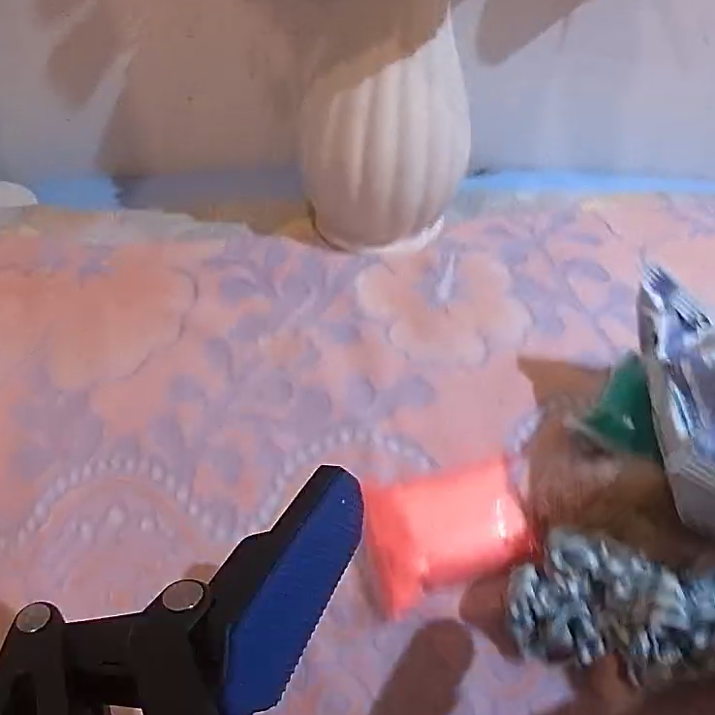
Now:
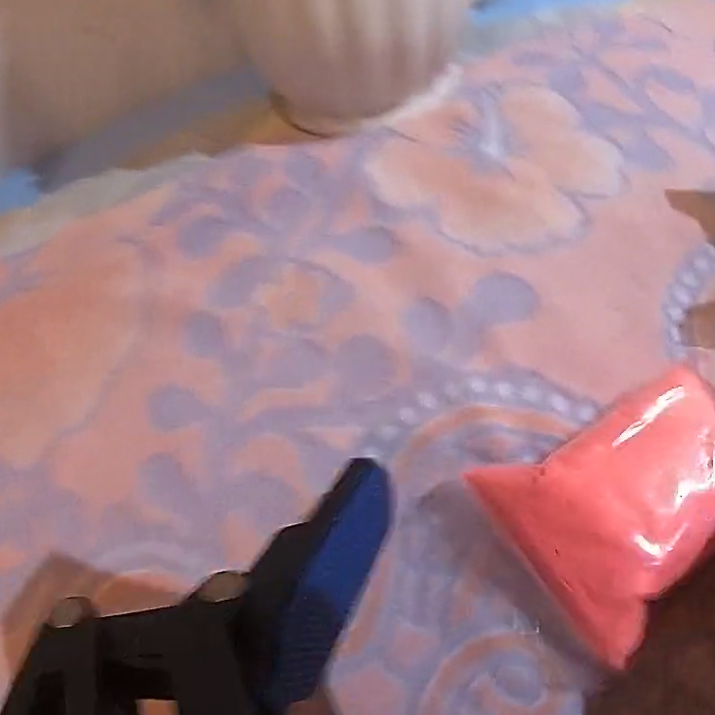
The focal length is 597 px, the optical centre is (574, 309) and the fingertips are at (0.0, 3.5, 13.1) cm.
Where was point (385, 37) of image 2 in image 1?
[390, 192]
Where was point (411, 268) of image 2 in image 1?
[362, 355]
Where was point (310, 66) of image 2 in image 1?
[336, 194]
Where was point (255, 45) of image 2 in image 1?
[304, 162]
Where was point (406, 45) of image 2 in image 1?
[404, 202]
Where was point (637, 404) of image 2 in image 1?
[459, 470]
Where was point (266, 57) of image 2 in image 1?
[310, 174]
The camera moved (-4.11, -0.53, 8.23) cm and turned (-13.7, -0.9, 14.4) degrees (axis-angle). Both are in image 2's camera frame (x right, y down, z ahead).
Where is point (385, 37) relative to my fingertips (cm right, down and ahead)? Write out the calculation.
Match in image 1: (390, 192)
Lens distortion: too large to triangulate
Depth by eye ≈ 17.3 cm
Right of the camera ≈ -6.2 cm
Down from the camera ≈ -8.9 cm
Offset = (right, down, depth) - fingertips = (-6.2, -8.9, 17.3) - (0.0, 3.5, 13.1) = (-6.2, -12.4, 4.2) cm
Is that point where the fingertips would close? no
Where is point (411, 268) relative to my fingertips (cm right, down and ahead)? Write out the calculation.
Match in image 1: (362, 355)
Lens distortion: too large to triangulate
Depth by eye ≈ 17.0 cm
Right of the camera ≈ -4.8 cm
Down from the camera ≈ -1.2 cm
Offset = (right, down, depth) - fingertips = (-4.8, -1.2, 17.0) - (0.0, 3.5, 13.1) = (-4.8, -4.7, 3.9) cm
Is that point where the fingertips would close? no
